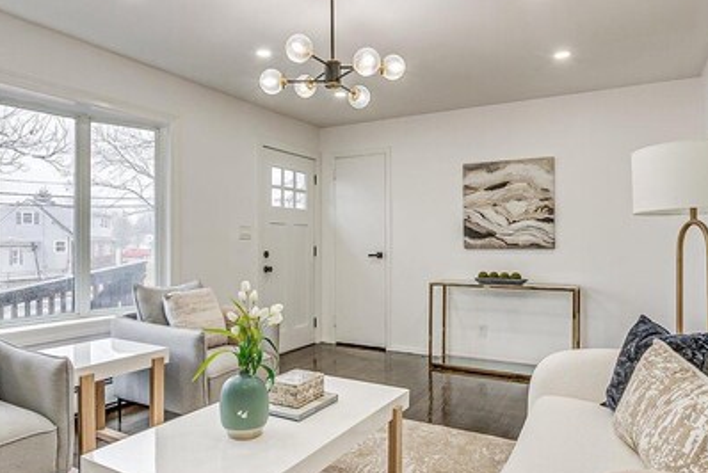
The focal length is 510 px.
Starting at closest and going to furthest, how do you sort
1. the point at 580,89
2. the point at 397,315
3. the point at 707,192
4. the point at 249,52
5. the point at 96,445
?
1. the point at 707,192
2. the point at 96,445
3. the point at 249,52
4. the point at 580,89
5. the point at 397,315

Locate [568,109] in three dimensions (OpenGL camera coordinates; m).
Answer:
(1.85, 1.10, -4.46)

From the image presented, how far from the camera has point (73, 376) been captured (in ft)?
7.24

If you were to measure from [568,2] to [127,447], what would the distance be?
296cm

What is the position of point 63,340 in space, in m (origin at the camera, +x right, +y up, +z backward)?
(-1.87, -0.67, -3.19)

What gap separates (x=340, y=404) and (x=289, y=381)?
248mm

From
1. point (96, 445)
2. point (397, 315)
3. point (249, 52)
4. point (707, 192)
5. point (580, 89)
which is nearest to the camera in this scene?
point (707, 192)

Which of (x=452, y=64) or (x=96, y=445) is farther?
(x=452, y=64)

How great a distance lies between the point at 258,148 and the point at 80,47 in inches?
69.7

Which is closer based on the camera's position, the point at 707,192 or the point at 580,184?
the point at 707,192

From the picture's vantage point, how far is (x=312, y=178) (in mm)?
5562

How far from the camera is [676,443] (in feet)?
4.63

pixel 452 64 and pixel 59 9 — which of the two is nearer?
pixel 59 9

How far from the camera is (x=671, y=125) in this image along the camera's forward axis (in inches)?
162

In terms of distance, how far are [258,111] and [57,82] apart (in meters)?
1.90

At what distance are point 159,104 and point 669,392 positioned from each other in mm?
3575

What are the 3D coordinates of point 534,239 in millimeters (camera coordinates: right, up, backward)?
(1597, -24, -4573)

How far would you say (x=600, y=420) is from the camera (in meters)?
1.97

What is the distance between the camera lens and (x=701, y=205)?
6.76ft

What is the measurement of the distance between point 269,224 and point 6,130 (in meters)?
2.32

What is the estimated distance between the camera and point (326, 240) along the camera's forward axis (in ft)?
18.4

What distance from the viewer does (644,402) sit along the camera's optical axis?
5.53 feet

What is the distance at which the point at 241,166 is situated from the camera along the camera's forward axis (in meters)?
4.53
